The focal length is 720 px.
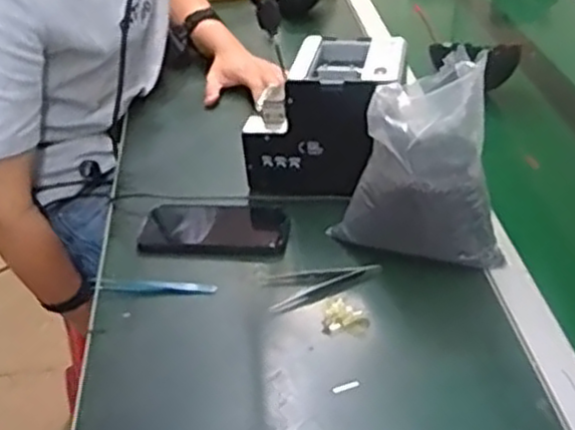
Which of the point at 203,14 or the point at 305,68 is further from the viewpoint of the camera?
the point at 203,14

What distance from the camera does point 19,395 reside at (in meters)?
1.56

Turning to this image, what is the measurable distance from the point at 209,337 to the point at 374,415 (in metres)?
0.18

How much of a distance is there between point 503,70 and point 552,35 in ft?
2.87

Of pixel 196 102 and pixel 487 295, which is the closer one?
pixel 487 295

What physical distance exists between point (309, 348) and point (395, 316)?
9.7 centimetres

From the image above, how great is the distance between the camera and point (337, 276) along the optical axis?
28.58 inches

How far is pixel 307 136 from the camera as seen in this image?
0.83 metres

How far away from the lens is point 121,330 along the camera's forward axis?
2.238ft

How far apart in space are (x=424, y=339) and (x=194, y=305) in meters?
0.23

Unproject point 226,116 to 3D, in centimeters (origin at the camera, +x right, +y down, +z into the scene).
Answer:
(-8.9, -14.2, 107.4)

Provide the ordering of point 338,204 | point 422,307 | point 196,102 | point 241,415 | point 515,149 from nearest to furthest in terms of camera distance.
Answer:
point 241,415
point 422,307
point 338,204
point 515,149
point 196,102

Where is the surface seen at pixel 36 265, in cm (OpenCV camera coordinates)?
(-34.3, 7.0, 99.1)

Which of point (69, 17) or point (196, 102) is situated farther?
point (196, 102)

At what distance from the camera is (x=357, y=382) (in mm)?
614

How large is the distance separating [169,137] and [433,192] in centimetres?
43.5

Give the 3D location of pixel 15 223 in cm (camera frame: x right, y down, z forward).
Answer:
(-35.7, 1.2, 95.7)

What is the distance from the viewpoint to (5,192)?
93.4cm

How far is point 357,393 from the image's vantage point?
1.980ft

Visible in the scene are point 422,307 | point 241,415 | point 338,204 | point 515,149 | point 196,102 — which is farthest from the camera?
point 196,102

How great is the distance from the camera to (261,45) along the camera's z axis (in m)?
1.44

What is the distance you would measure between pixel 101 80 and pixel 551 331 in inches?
27.41

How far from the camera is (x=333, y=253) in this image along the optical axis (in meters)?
0.78
